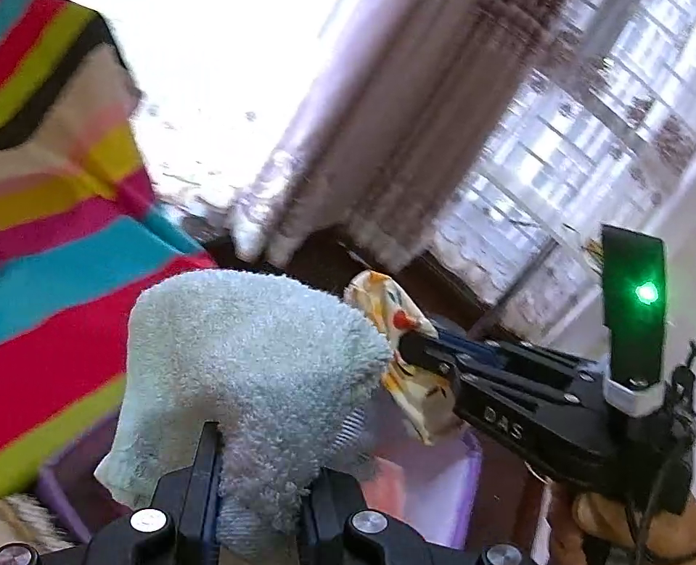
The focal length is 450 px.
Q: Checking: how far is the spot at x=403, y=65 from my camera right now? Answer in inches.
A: approx. 44.5in
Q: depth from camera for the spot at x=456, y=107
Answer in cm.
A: approx. 149.5cm
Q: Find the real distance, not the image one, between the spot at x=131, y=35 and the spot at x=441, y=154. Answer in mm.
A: approx. 1168mm
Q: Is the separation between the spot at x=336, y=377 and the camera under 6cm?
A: no
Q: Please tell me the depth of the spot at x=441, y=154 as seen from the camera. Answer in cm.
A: approx. 159.2cm
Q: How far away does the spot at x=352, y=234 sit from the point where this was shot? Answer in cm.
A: approx. 190.9cm
